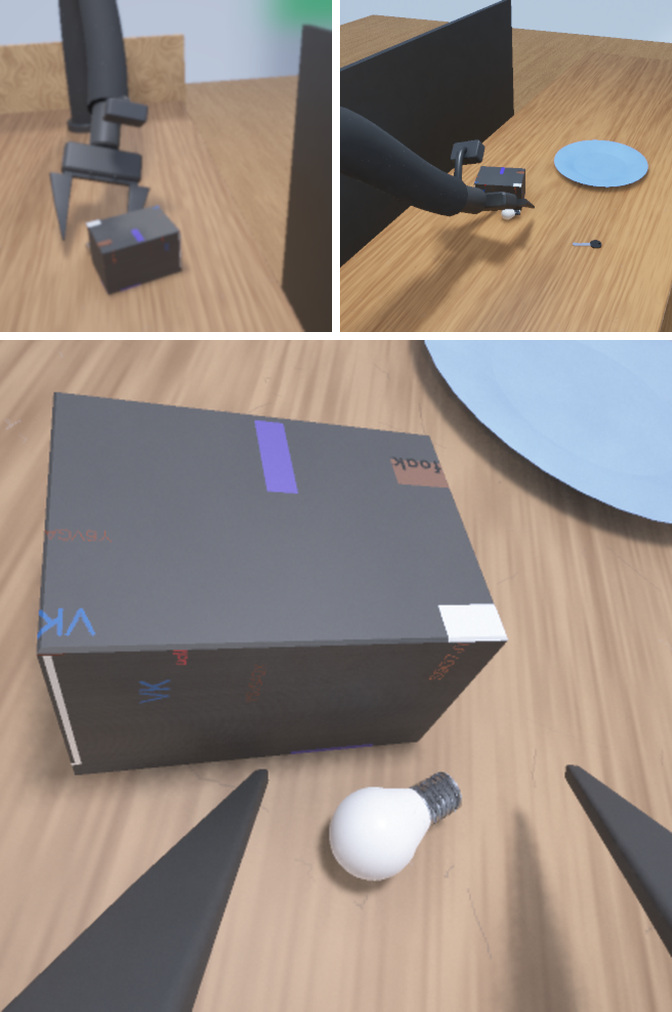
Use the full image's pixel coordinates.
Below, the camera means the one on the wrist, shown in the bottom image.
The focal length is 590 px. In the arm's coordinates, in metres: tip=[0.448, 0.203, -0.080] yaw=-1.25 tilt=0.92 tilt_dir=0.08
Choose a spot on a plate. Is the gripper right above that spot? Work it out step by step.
Plate: pixel (602, 405)
Spot straight below the gripper: (396, 793)
Gap right in the image ≈ 0.129 m
Gap up in the image ≈ 0.239 m
Image right, in the arm's axes = (cos(yaw), sin(yaw)) = (cos(-1.25), sin(-1.25)) = (0.315, -0.949)
Image up, in the arm's axes = (-sin(yaw), cos(yaw)) = (0.949, 0.315)
Move = gap right · image right + gap up · image up = 0.129 · (0.315, -0.949) + 0.239 · (0.949, 0.315) = (0.267, -0.047) m
Target = tip + move = (0.448, 0.203) + (0.267, -0.047) = (0.715, 0.156) m
Length of the move = √(0.267² + (-0.047)²) = 0.271 m
Lined up (within 0.02 m)? 0.271 ≥ 0.02, so no
